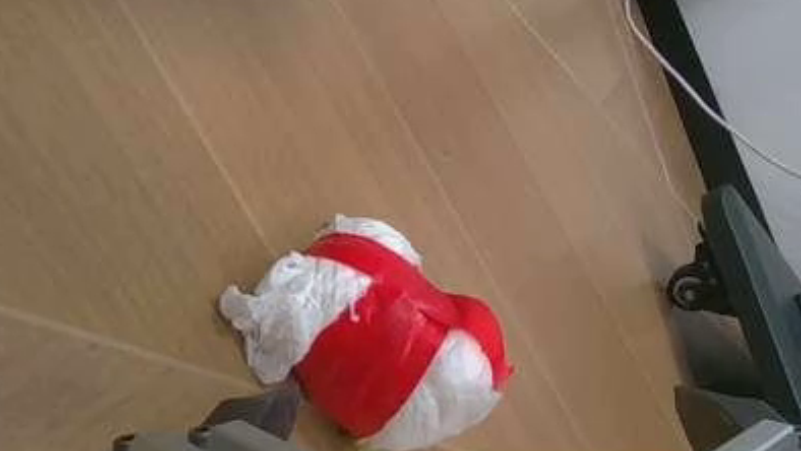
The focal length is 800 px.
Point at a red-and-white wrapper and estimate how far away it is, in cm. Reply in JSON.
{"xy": [368, 336], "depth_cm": 22.8}
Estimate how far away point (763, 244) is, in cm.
69.2
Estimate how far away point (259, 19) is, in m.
0.323
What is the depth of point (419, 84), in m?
0.432
